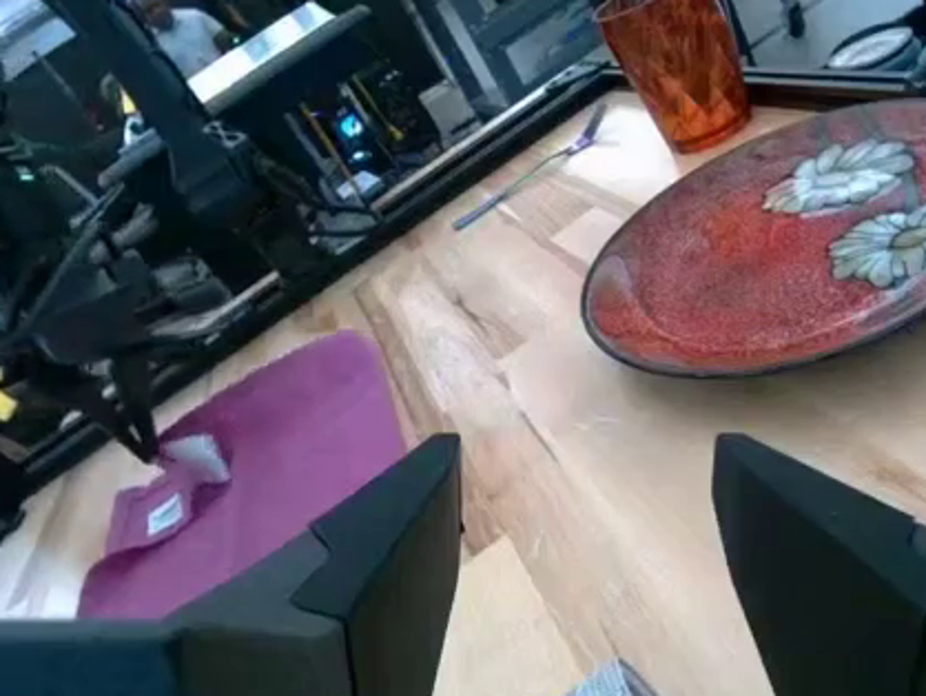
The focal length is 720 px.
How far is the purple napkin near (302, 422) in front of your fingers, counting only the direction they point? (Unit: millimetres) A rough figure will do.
367 millimetres
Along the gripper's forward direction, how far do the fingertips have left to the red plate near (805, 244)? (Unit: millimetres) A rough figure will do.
258 millimetres
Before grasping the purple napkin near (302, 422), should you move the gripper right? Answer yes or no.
no
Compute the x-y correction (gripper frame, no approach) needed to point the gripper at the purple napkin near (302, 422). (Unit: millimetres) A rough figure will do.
left 172 millimetres and down 177 millimetres
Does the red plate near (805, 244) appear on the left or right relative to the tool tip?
right
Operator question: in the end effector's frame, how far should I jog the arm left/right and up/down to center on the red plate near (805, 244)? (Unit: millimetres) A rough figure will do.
right 128 millimetres and down 23 millimetres
